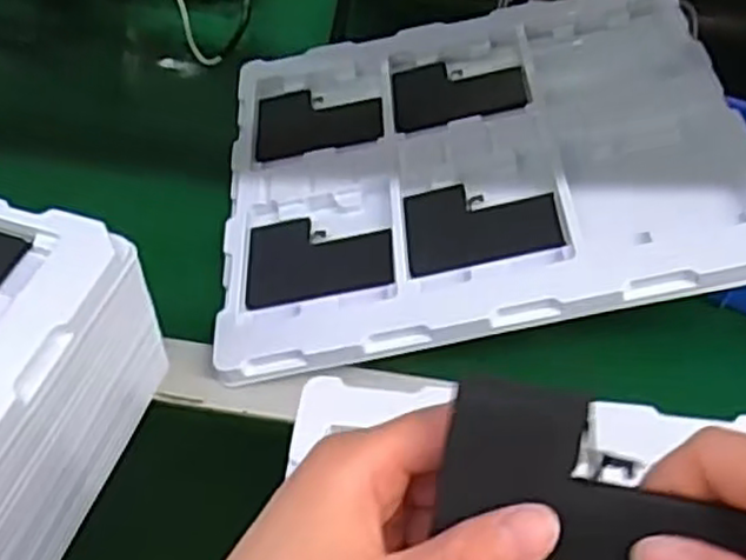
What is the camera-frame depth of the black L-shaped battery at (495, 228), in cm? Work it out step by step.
Edges: (407, 238), (556, 205)
Physical span across the line of sight ≈ 9.1 cm
Span in pixels = √((556 - 407)² + (238 - 205)²) = 153 px
Focal length ≈ 830 px
Depth = focal length · physical span / span in pixels = 830 · 9.1 / 153 = 49.4 cm
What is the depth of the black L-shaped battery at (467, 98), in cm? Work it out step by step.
Edges: (393, 104), (524, 75)
Physical span across the line of sight ≈ 9.3 cm
Span in pixels = √((524 - 393)² + (104 - 75)²) = 134 px
Depth = focal length · physical span / span in pixels = 830 · 9.3 / 134 = 57.6 cm
